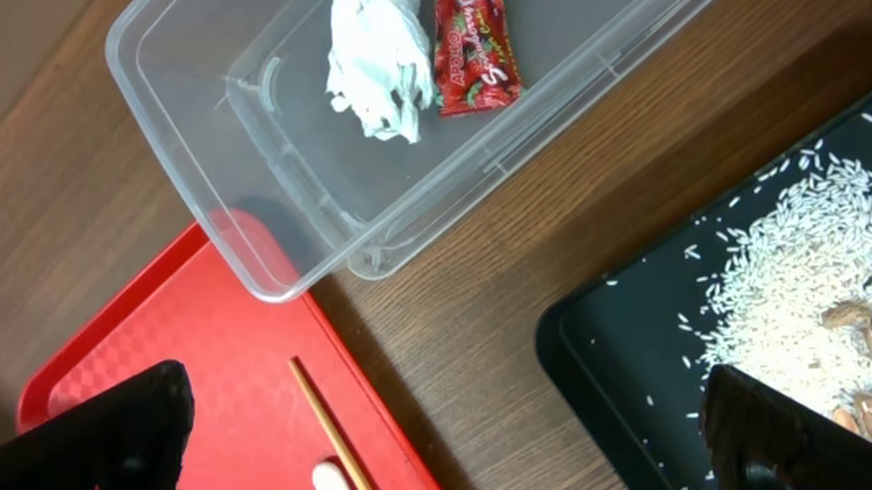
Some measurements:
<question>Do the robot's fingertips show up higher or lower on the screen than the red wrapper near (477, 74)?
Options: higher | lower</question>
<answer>lower</answer>
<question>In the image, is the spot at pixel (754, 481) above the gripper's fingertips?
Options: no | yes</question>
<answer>no</answer>
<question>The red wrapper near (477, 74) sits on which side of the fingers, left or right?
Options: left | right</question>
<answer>right</answer>
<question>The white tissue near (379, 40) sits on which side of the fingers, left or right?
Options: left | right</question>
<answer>left</answer>
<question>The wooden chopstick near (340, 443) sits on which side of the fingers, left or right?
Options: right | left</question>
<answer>left</answer>
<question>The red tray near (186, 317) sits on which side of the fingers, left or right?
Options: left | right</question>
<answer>left</answer>
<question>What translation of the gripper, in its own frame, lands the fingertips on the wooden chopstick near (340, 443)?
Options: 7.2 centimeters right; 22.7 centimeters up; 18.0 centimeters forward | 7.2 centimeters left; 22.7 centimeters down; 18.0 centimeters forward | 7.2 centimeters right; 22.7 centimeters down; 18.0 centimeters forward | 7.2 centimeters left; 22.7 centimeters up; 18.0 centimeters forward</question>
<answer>7.2 centimeters left; 22.7 centimeters down; 18.0 centimeters forward</answer>
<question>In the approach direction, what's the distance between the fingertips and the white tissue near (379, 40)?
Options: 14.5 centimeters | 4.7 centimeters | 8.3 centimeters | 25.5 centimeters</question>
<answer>25.5 centimeters</answer>
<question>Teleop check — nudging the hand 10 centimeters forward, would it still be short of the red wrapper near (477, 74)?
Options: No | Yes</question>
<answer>Yes</answer>
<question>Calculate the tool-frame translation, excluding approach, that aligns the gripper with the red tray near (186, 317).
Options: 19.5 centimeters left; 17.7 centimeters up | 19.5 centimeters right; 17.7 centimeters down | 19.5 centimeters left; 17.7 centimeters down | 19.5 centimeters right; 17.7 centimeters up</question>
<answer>19.5 centimeters left; 17.7 centimeters down</answer>
